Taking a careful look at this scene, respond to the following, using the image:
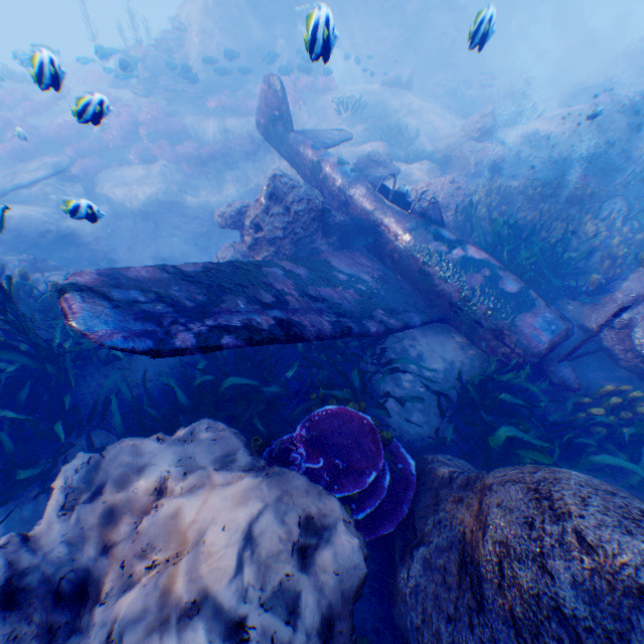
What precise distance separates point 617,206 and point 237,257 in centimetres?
1313

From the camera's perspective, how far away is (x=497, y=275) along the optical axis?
592cm

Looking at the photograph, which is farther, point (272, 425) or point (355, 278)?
point (355, 278)

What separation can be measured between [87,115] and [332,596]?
5.30m

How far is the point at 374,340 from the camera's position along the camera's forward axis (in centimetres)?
596

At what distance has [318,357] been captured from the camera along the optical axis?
586cm

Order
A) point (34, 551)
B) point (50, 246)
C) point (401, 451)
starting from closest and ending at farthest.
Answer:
point (34, 551) < point (401, 451) < point (50, 246)

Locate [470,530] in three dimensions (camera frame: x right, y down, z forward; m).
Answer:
(1.36, 1.91, 2.95)

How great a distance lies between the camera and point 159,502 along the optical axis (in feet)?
9.54

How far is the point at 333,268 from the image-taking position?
6719 millimetres

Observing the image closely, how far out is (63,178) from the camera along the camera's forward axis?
47.2 feet

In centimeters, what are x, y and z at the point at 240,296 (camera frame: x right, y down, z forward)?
(-110, -35, 436)

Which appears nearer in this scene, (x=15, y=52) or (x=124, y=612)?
(x=124, y=612)

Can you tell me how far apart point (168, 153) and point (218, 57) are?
7.39 m

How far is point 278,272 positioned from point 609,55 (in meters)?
43.8

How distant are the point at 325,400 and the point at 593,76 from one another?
1239 inches

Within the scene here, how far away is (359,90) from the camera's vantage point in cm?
1888

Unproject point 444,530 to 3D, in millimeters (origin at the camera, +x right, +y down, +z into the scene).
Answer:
(1201, 2050, 3162)

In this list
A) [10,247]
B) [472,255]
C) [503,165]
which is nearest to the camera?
[472,255]

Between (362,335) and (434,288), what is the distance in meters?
2.43

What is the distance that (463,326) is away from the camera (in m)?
6.21

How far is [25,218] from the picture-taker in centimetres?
1031
